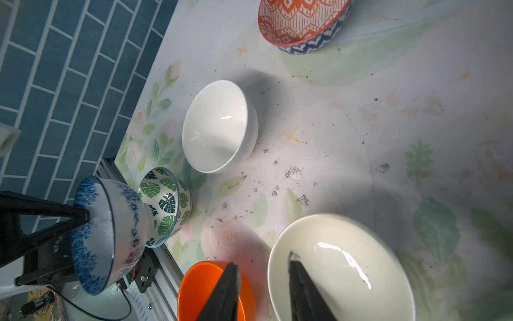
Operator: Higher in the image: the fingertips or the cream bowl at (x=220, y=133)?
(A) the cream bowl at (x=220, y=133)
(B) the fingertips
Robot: (A) the cream bowl at (x=220, y=133)
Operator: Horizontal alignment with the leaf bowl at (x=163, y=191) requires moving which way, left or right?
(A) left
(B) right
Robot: (A) left
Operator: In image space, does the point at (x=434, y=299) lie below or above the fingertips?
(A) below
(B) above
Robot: (A) below
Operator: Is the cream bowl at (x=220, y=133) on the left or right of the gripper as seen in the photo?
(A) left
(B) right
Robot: (A) left
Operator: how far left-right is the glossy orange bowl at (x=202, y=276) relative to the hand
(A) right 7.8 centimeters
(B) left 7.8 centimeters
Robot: (B) left 7.8 centimeters
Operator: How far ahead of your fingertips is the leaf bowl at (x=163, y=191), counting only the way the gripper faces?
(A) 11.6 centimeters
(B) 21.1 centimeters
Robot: (B) 21.1 centimeters
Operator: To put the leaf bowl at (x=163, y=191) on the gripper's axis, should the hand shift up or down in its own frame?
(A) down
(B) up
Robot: (A) down
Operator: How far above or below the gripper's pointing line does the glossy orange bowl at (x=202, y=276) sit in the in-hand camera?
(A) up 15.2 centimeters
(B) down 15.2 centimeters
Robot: (B) down 15.2 centimeters
